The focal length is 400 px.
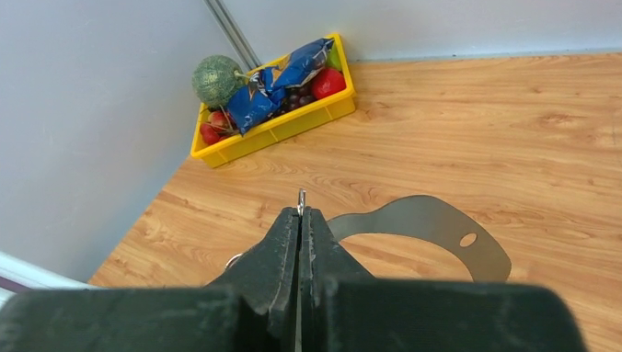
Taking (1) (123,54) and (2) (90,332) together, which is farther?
(1) (123,54)

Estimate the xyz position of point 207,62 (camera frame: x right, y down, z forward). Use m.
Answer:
(-0.231, -0.252, 0.868)

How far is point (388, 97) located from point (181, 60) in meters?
0.53

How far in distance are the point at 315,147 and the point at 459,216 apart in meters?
0.32

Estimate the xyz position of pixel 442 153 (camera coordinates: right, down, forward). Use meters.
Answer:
(0.210, -0.037, 0.638)

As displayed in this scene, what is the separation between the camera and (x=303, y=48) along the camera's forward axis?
31.65 inches

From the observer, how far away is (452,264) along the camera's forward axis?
516 millimetres

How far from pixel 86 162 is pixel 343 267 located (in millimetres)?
882

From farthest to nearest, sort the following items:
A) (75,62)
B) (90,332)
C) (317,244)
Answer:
1. (75,62)
2. (317,244)
3. (90,332)

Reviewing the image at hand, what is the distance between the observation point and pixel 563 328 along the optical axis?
33 millimetres

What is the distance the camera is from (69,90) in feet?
2.55

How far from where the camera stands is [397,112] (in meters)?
0.74

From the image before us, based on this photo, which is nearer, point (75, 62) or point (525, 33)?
point (525, 33)

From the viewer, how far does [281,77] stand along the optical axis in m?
0.79

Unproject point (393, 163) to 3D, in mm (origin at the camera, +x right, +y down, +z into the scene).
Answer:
(138, -22, 668)

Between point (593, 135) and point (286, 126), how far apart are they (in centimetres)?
50.8

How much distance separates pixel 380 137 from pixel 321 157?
11.6 centimetres

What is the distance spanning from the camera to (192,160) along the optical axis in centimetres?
93.5

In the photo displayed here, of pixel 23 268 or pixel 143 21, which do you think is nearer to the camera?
pixel 23 268

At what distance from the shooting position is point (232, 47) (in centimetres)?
108.9

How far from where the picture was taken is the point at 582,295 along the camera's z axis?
434 mm

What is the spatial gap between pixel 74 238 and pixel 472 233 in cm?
77.9

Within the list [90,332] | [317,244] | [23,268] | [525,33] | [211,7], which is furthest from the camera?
[211,7]
